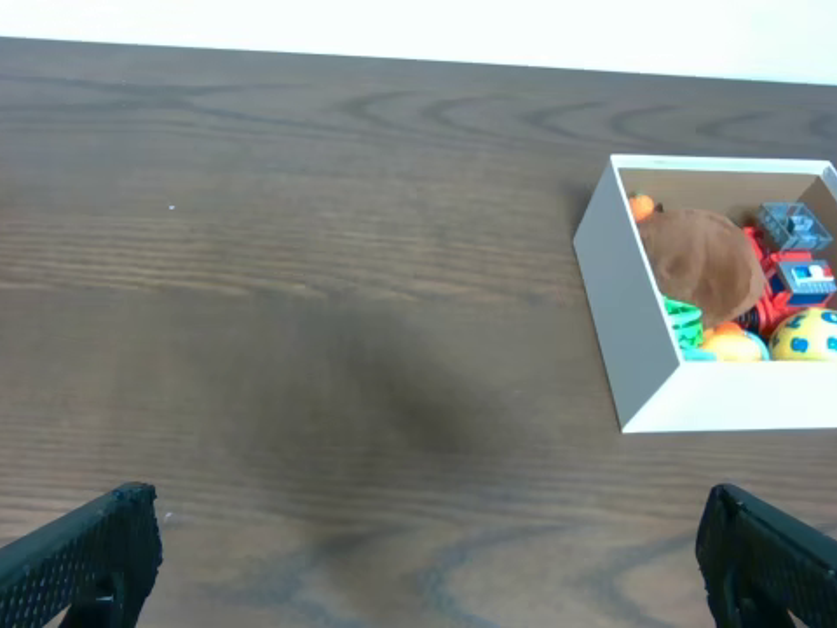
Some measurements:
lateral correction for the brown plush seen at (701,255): Right.
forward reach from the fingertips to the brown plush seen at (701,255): 32 cm.
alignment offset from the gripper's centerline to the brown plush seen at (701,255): Right by 20 cm / down by 7 cm.
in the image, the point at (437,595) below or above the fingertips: Below.
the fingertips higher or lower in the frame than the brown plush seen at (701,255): Lower.
